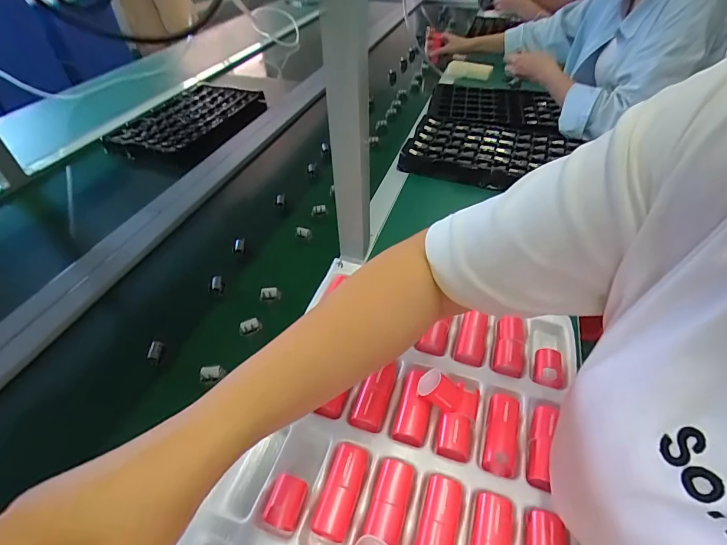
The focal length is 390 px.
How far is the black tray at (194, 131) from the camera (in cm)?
98.8
